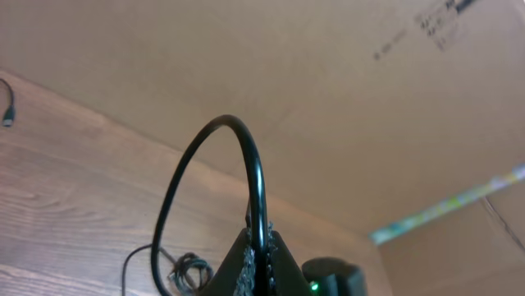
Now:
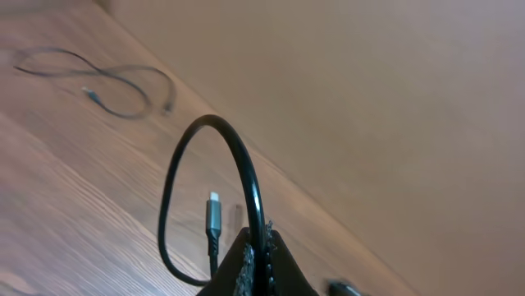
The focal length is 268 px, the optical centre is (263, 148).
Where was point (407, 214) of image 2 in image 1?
[305, 159]
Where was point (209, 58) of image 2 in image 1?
[49, 45]
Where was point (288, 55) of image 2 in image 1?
[144, 27]
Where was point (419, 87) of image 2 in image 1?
[283, 39]
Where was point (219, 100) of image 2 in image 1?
[83, 93]
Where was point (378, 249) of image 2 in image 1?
[292, 197]
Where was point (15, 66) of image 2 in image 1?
out of view
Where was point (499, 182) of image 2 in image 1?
[366, 112]
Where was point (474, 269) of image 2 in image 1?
[365, 187]
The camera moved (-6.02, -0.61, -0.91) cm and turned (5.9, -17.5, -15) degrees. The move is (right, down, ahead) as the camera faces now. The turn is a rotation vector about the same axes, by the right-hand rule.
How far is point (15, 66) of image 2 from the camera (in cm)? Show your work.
Match in image 1: out of view, so can't triangulate
Estimated depth ≈ 51.9 cm
